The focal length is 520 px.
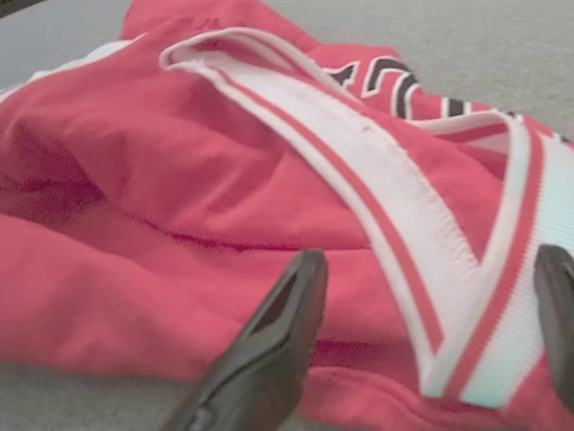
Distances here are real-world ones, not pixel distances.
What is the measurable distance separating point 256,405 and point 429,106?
0.117 meters

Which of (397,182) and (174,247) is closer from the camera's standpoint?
(397,182)

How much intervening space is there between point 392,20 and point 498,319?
0.736 ft

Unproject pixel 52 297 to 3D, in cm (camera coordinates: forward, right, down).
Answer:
(15.5, -6.0, 2.2)

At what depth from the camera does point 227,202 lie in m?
0.173

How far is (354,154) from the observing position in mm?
152

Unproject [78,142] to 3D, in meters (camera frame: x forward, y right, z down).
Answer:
(0.190, -0.065, -0.024)

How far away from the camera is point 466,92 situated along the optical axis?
20.0cm

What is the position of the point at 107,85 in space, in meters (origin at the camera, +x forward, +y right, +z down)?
(0.209, -0.063, -0.047)

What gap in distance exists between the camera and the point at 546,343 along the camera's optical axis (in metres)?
0.083

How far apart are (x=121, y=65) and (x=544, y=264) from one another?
17.6cm

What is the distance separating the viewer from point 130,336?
14.5cm

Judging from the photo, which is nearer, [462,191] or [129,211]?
[462,191]

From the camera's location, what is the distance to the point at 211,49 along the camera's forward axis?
212 mm

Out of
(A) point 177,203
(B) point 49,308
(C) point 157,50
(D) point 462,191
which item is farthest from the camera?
(C) point 157,50

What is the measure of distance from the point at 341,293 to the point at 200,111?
9.9 cm

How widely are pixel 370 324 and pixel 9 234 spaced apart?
0.115 m

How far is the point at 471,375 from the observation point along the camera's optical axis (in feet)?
0.328

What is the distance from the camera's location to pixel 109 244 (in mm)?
190

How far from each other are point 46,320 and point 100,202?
6.1 cm

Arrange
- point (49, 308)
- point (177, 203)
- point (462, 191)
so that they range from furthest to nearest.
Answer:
point (177, 203), point (49, 308), point (462, 191)

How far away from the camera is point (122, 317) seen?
0.147 meters
